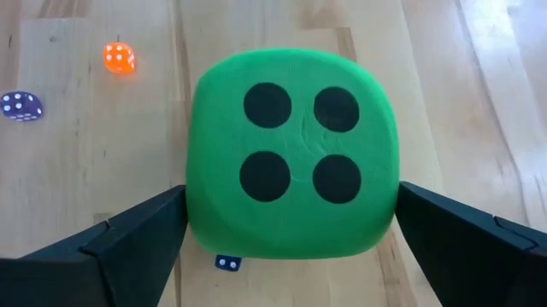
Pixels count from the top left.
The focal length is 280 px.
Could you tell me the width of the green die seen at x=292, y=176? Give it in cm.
7.5 cm.
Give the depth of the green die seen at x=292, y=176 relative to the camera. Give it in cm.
9.5 cm.
